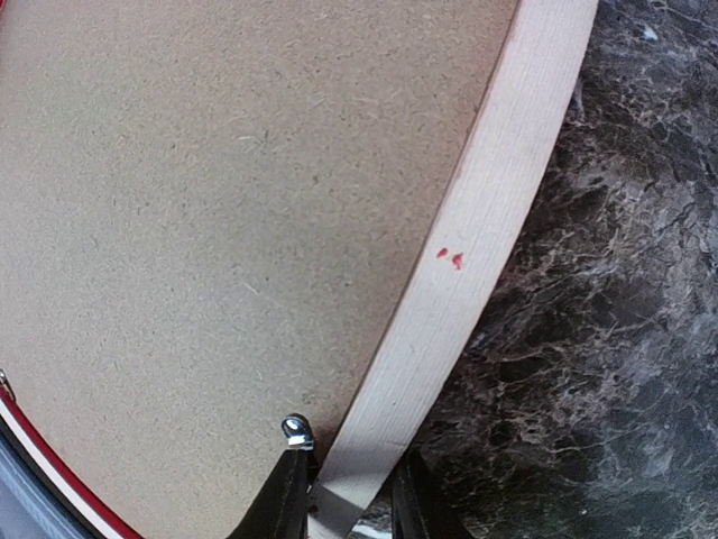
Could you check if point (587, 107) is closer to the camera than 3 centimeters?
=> no
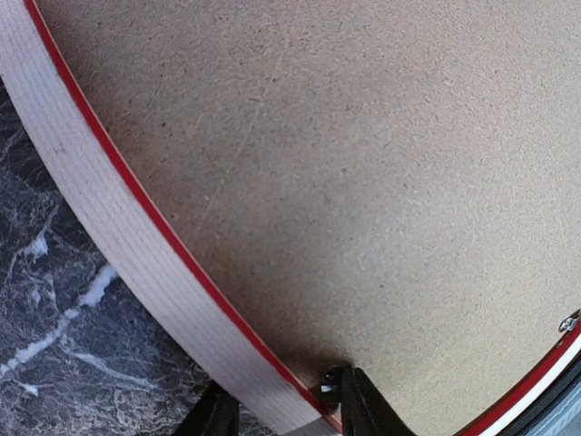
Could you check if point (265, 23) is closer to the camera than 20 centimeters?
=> yes
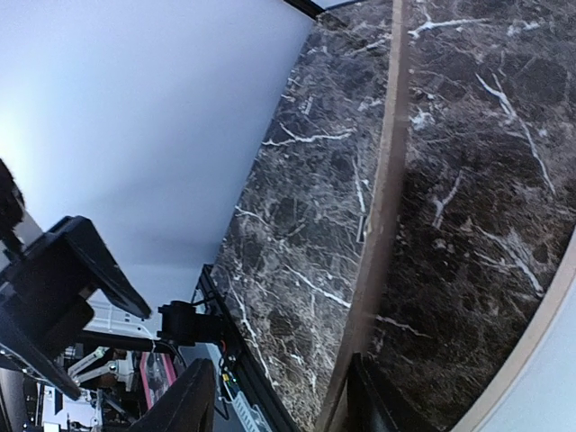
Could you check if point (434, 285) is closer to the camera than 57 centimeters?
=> yes
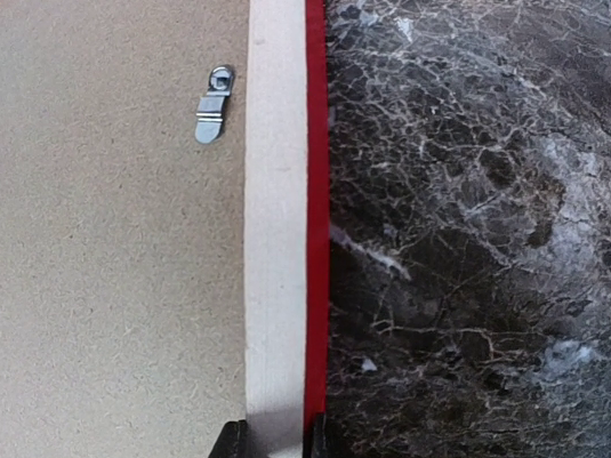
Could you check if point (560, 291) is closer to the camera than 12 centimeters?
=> yes
